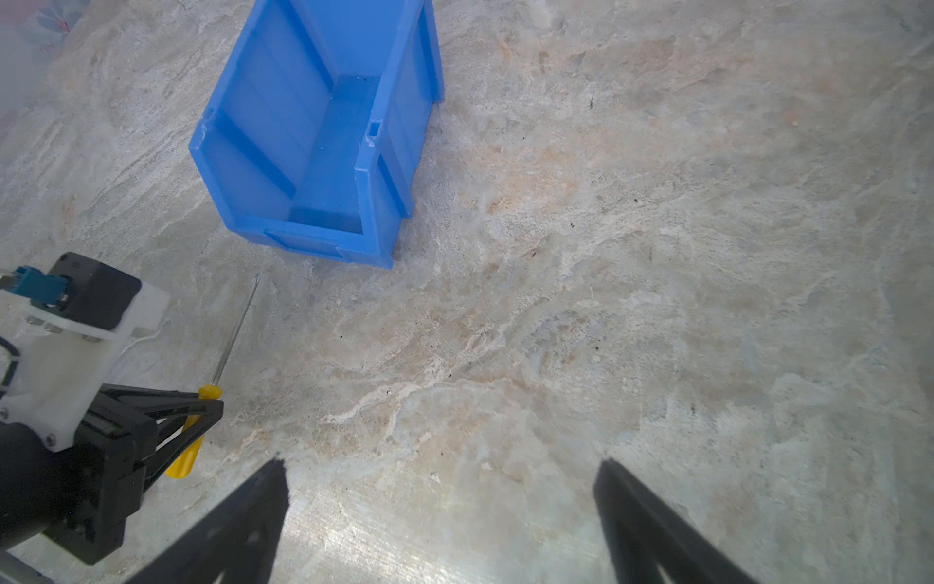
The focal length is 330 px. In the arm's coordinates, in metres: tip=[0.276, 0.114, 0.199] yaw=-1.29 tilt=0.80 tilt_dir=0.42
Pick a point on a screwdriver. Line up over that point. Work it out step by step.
Screwdriver: at (209, 392)
Going straight down, the gripper lands at: (477, 431)
Offset right in the picture ≈ -0.222 m
Offset up in the picture ≈ 0.031 m
Picture right, in the arm's axes = (cos(yaw), sin(yaw)) = (cos(-1.29), sin(-1.29)) = (0.277, -0.961)
Picture up, in the arm's axes = (-sin(yaw), cos(yaw)) = (0.961, 0.277)
Move = offset right × picture right + offset up × picture up = -0.222 × (0.277, -0.961) + 0.031 × (0.961, 0.277) = (-0.032, 0.222) m
Goal = tip + move = (0.276, 0.114) + (-0.032, 0.222) = (0.244, 0.336) m
Distance to move = √((-0.032)² + 0.222²) = 0.224 m
Lined up before the move (within 0.02 m)? 0.224 ≥ 0.02, so no
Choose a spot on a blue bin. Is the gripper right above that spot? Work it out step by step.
Blue bin: at (306, 144)
Going straight down, the gripper lands at: (477, 431)
Offset right in the picture ≈ -0.178 m
Offset up in the picture ≈ 0.279 m
Picture right, in the arm's axes = (cos(yaw), sin(yaw)) = (cos(-1.29), sin(-1.29)) = (0.277, -0.961)
Picture up, in the arm's axes = (-sin(yaw), cos(yaw)) = (0.961, 0.277)
Move = offset right × picture right + offset up × picture up = -0.178 × (0.277, -0.961) + 0.279 × (0.961, 0.277) = (0.219, 0.248) m
Goal = tip + move = (0.276, 0.114) + (0.219, 0.248) = (0.495, 0.362) m
Distance to move = √(0.219² + 0.248²) = 0.331 m
Lined up (within 0.02 m)? 0.331 ≥ 0.02, so no
